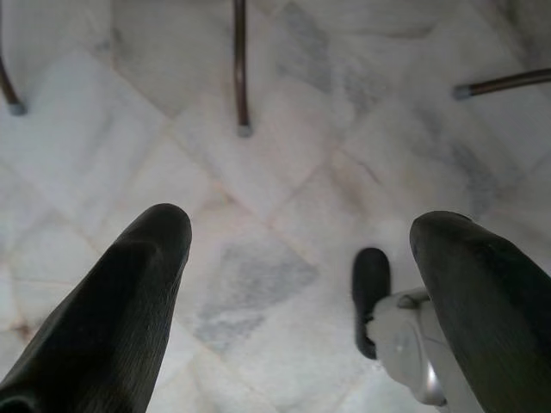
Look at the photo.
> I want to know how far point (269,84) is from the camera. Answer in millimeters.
657 millimeters
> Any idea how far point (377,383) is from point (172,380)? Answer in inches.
14 inches
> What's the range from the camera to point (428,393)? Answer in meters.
0.26 meters
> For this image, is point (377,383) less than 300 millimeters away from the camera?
no
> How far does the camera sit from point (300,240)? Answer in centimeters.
64 centimeters
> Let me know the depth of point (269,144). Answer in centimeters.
65 centimeters
